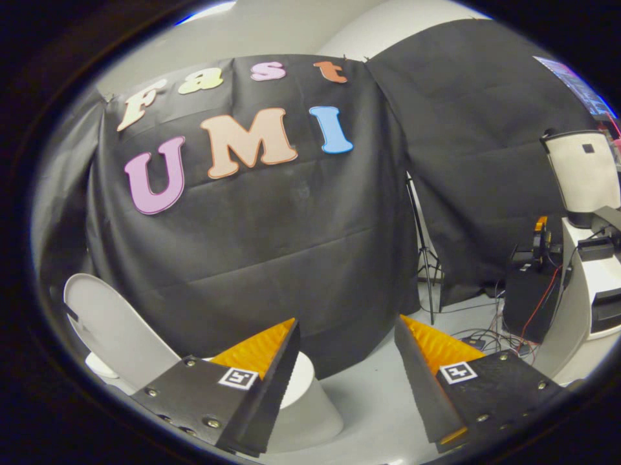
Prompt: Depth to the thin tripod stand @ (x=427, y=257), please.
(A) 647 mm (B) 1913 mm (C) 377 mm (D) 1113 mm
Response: D

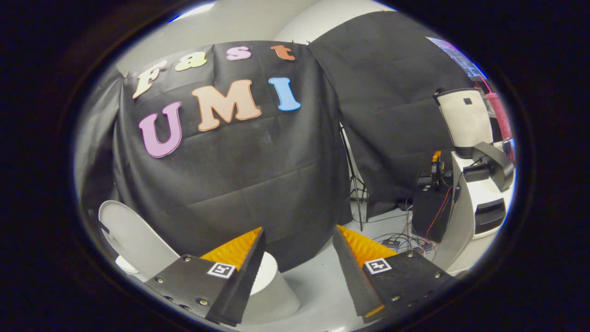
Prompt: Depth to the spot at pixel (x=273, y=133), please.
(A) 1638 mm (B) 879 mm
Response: B

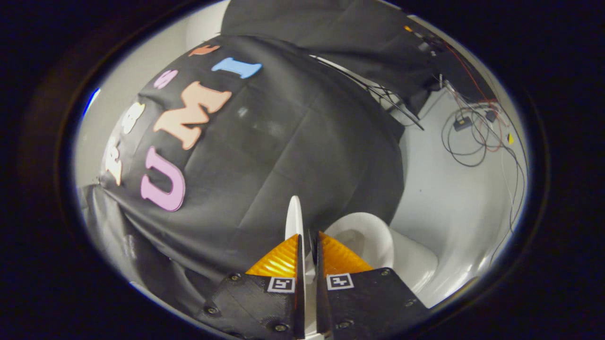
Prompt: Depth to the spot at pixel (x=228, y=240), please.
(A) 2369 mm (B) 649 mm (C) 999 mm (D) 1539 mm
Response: B

